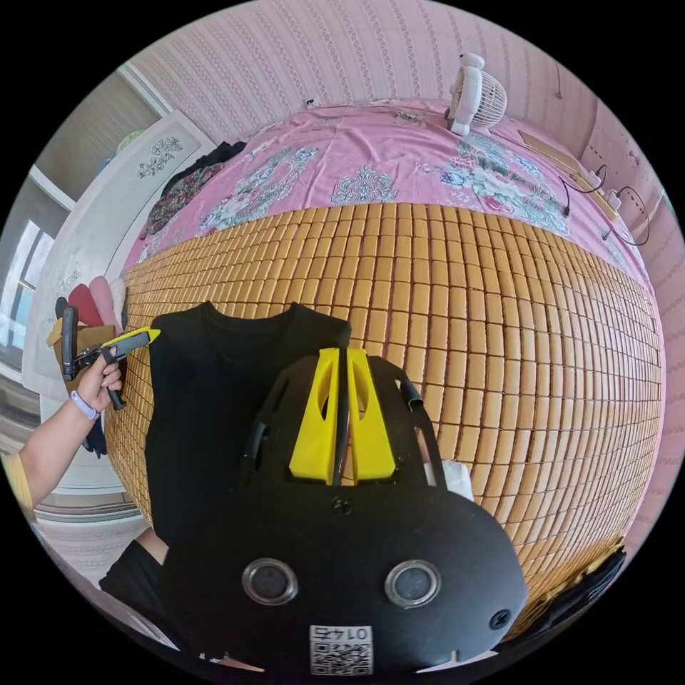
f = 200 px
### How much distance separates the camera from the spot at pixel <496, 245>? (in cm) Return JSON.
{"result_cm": 21.0}

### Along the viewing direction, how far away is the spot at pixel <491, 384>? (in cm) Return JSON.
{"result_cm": 17.7}

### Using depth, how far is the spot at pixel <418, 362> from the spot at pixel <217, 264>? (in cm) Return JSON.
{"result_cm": 40.4}

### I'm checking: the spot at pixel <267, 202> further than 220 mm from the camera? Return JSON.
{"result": true}

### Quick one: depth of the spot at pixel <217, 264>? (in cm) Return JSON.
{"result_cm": 34.0}

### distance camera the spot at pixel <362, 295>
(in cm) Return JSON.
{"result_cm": 23.9}

